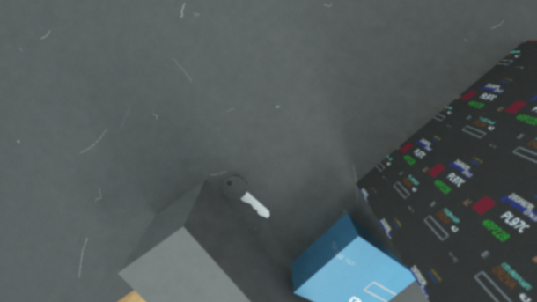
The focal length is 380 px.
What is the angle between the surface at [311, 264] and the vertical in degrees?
About 0 deg.
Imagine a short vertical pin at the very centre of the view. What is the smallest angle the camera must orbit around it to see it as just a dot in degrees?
About 15 deg.
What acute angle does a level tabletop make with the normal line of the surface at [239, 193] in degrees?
About 89 deg.
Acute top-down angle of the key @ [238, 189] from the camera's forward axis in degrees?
About 55 deg.
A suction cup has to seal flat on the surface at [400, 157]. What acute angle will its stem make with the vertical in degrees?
About 90 deg.
